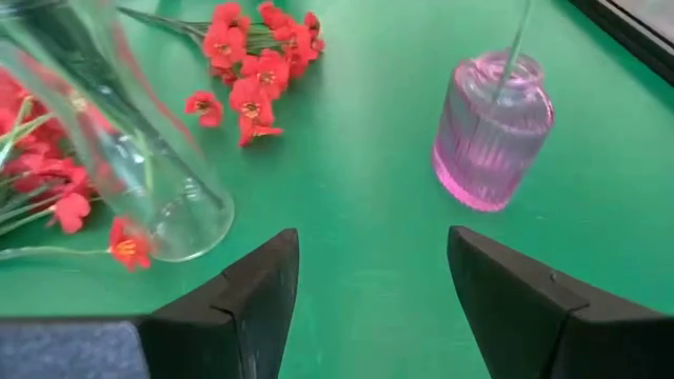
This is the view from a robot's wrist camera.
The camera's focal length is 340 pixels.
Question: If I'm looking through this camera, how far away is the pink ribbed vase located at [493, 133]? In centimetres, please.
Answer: 17.9 centimetres.

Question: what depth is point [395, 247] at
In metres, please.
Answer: 0.204 metres.

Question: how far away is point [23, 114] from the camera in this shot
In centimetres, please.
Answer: 21.2 centimetres.

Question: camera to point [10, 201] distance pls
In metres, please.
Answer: 0.215 metres.

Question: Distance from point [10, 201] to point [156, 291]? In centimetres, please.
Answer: 12.0 centimetres.

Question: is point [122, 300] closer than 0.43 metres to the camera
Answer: Yep.

